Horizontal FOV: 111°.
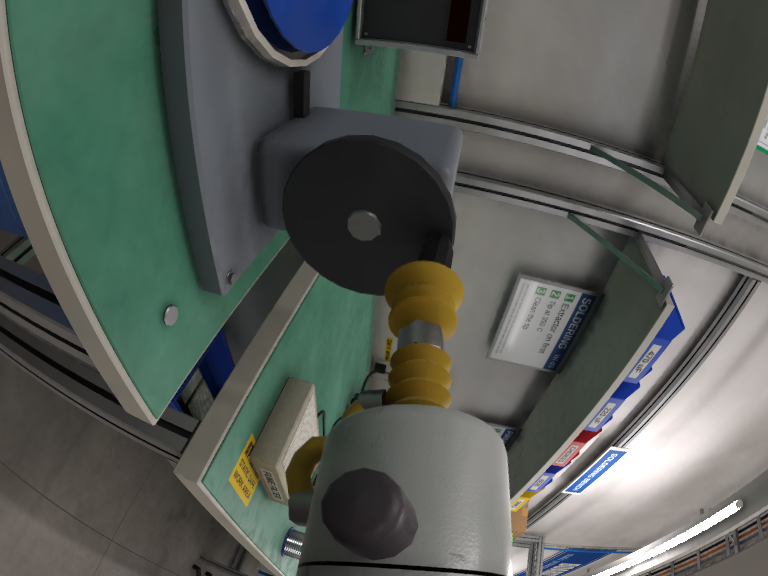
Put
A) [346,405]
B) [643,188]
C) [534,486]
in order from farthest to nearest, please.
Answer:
[534,486], [346,405], [643,188]

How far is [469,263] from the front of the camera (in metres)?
1.002

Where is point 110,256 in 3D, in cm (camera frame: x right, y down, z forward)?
(-13.4, -1.5, 16.3)

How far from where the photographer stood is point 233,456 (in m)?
0.351

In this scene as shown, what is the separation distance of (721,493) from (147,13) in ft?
9.033

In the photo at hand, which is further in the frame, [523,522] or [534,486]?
[523,522]

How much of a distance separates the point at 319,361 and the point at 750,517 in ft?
4.128

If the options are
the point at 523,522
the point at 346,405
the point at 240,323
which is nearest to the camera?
the point at 346,405

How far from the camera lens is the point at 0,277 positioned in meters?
0.254

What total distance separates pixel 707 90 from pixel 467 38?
1.694ft

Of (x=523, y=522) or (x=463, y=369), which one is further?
(x=523, y=522)

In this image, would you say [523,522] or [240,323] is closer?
[240,323]

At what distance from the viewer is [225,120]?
20.0 centimetres

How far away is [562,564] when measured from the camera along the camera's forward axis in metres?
2.507

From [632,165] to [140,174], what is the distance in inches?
32.99

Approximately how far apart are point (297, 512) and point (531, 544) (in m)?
2.865

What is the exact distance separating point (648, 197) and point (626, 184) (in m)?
0.068

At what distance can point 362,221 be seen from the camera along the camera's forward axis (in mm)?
226

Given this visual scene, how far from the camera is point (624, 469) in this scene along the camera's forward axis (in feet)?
4.750

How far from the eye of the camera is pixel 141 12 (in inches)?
5.10

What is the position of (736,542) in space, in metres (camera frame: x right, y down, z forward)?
(2.146, 1.549, 1.371)

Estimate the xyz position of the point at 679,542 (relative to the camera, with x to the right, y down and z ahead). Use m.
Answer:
(0.987, 0.850, 0.873)

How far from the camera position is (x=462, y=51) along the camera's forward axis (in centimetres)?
38.6
